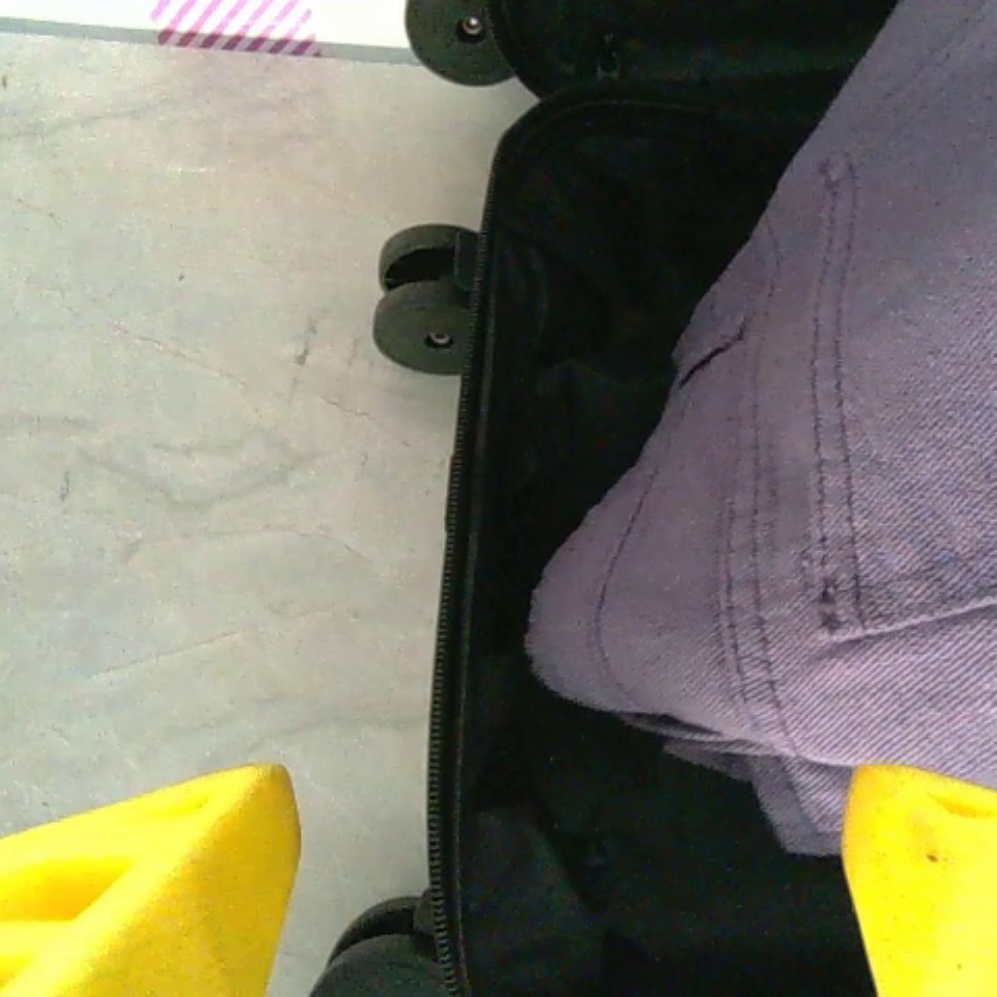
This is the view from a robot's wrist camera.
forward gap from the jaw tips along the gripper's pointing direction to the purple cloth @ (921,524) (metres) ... 0.055
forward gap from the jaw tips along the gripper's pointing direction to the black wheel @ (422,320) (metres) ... 0.268
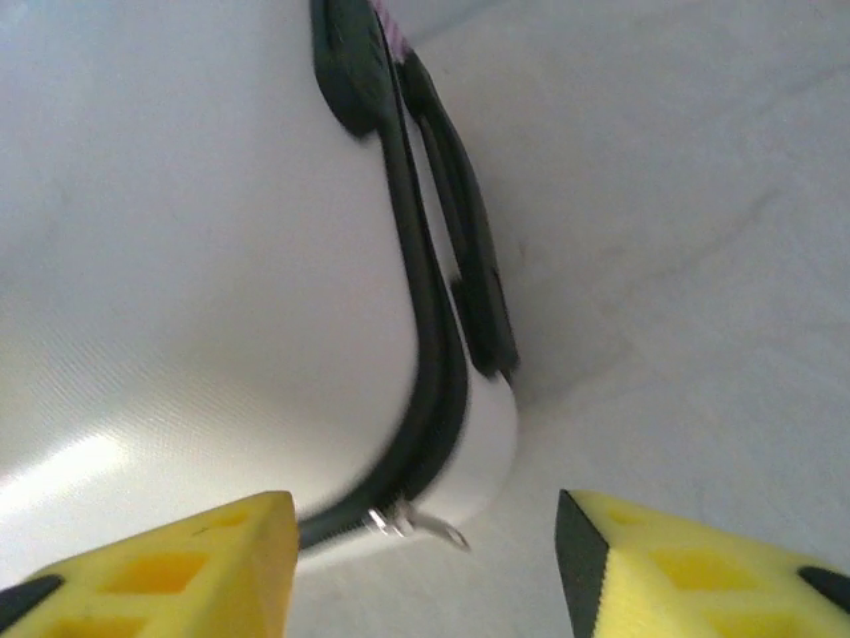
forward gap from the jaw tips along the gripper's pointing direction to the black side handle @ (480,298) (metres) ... 0.125
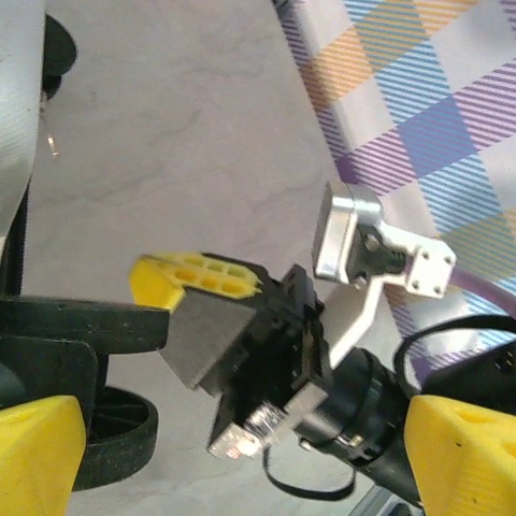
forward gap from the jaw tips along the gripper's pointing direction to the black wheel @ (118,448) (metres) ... 0.006
